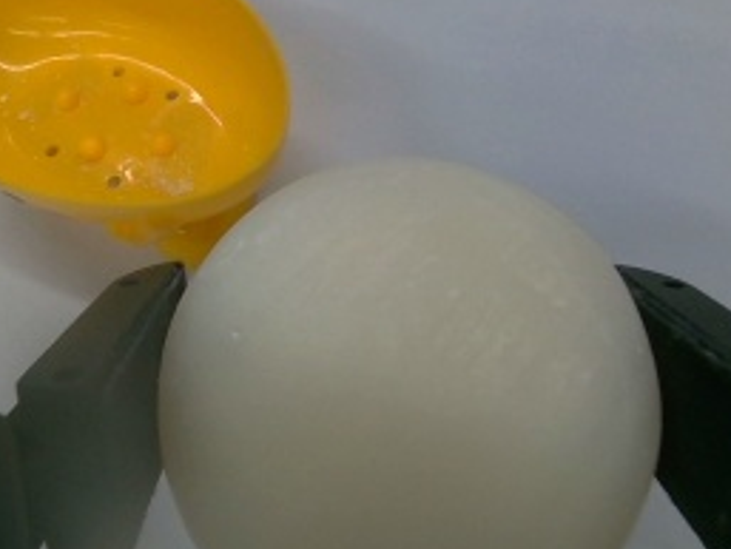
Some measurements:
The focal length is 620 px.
| distance the surface at (530, 132) to the surface at (442, 72) | 35 mm. |
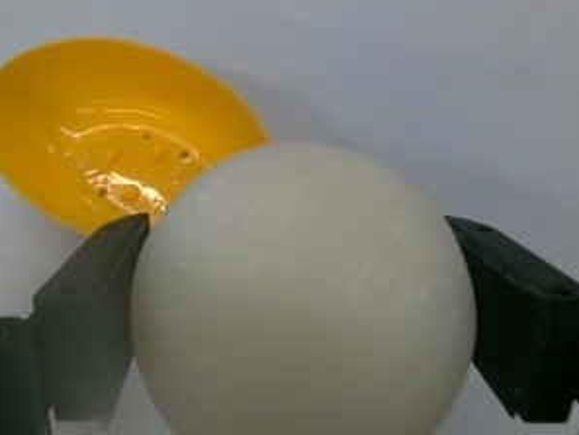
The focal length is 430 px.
| distance the surface at (257, 16) to the surface at (243, 259) | 202 mm. |
